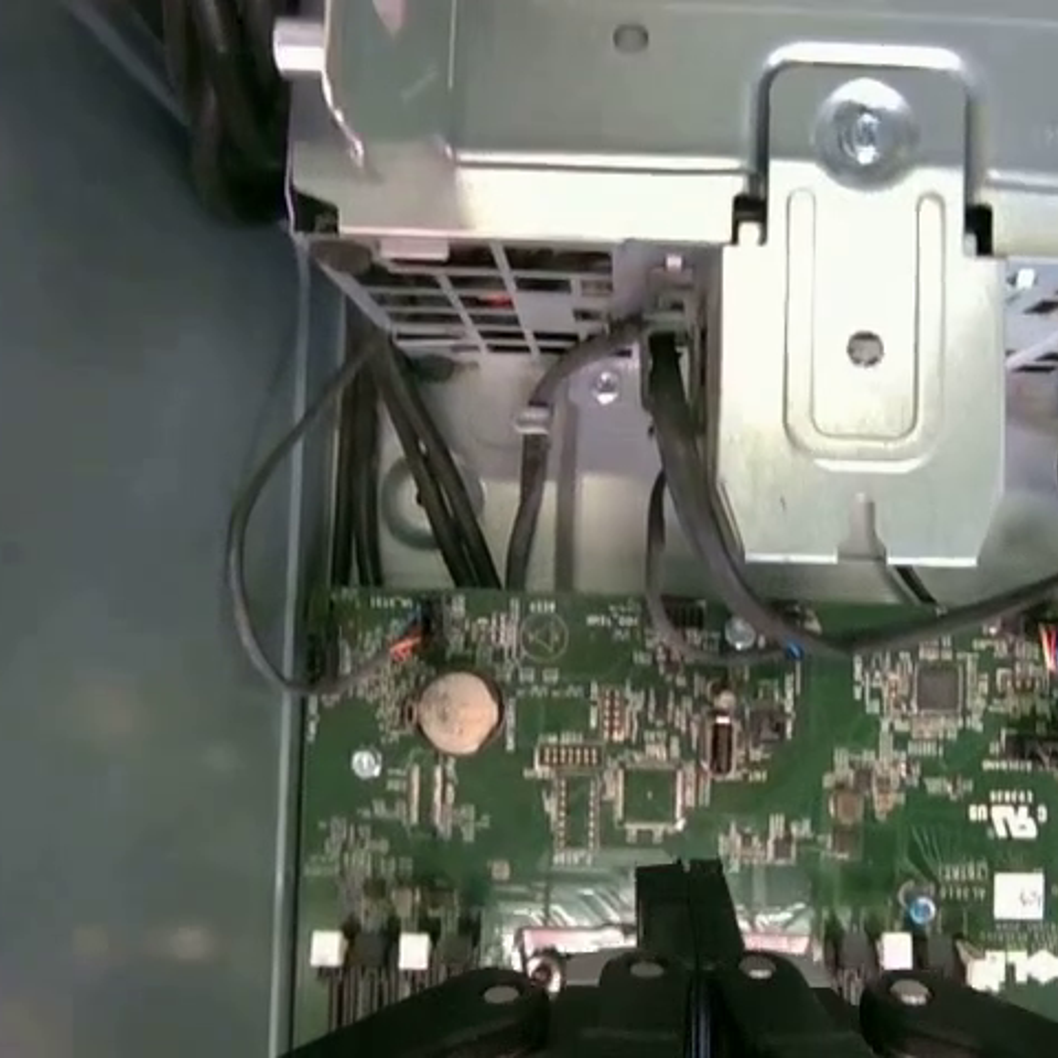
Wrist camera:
Pushing the metal socket bracket at pixel (860, 298) to the motherboard at pixel (933, 805) moves it, in depth from the camera, farther
In this shot, the vertical image direction of the metal socket bracket at pixel (860, 298) with respect to the motherboard at pixel (933, 805) is up.
The direction the motherboard at pixel (933, 805) must move sideways to be horizontally centred in the image is left.
